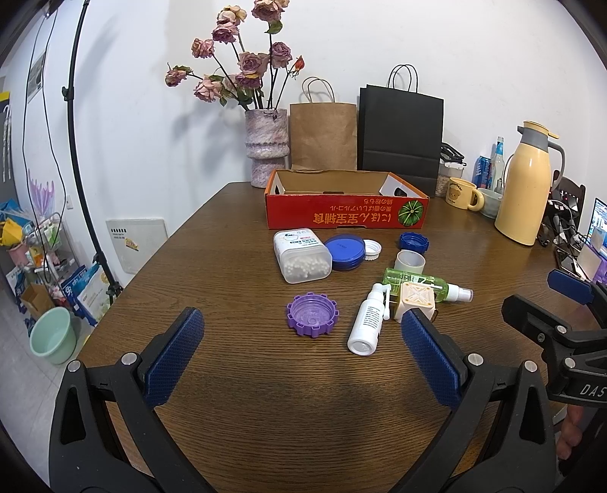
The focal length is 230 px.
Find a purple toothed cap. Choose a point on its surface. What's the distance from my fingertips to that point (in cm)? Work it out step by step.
Where the fingertips would meet: at (301, 301), depth ≈ 13.1 cm
Purple toothed cap: at (312, 314), depth ≈ 23.8 cm
Forward = object depth - fingertip depth = 23.8 - 13.1 = 10.7 cm
Right of the fingertips ≈ 1.1 cm
Down from the fingertips ≈ 4.3 cm
Straight-line distance = √(forward² + right² + down²) = √(10.7² + 1.1² + 4.3²) = 11.6 cm
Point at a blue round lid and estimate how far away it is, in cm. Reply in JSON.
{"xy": [345, 252], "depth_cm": 32.5}
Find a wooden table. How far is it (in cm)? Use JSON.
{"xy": [228, 247], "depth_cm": 38.5}
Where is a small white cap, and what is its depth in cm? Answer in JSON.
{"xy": [371, 250], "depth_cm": 34.7}
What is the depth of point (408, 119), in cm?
55.4
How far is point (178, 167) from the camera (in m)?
0.758
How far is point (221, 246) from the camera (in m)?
0.385
